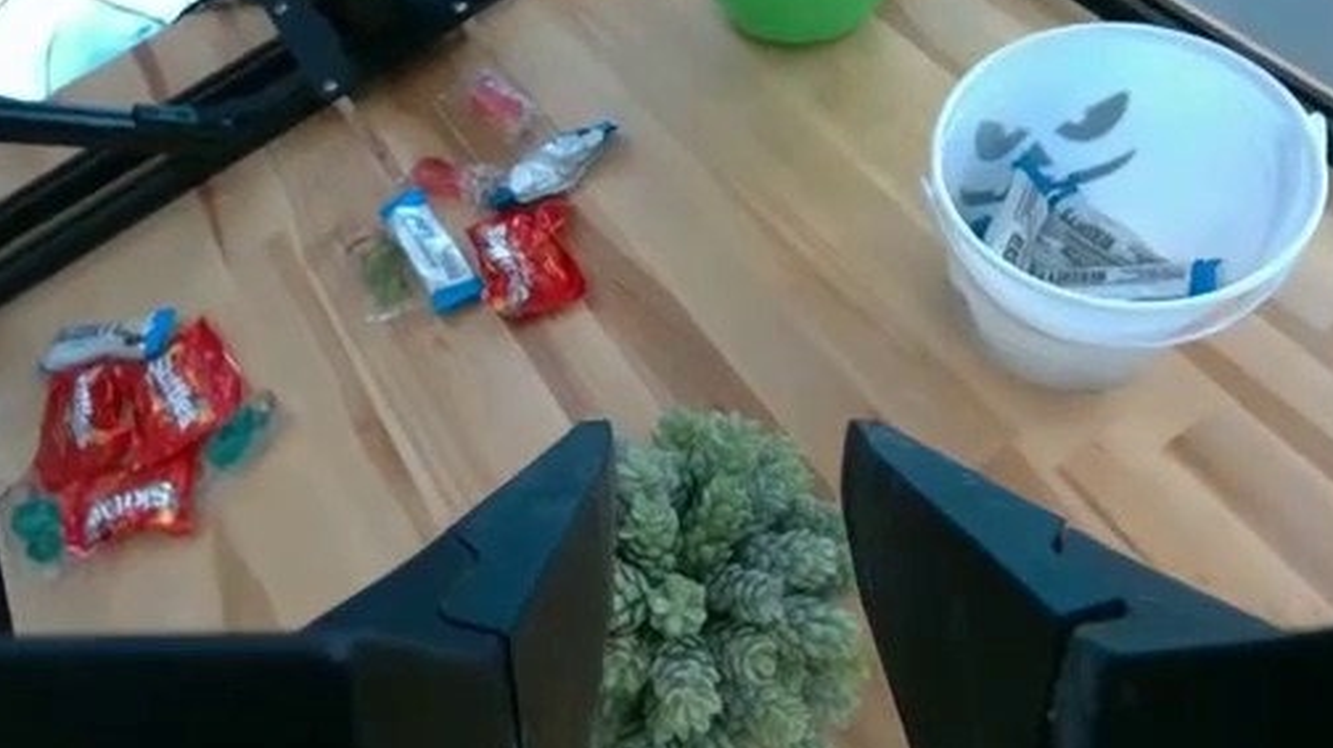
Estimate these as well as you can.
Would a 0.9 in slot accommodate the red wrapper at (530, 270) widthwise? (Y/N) N
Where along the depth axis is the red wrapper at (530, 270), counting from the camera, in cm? 50.2 cm
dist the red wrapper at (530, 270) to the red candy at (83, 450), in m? 0.283 m
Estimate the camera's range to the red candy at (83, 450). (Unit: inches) 19.6 in
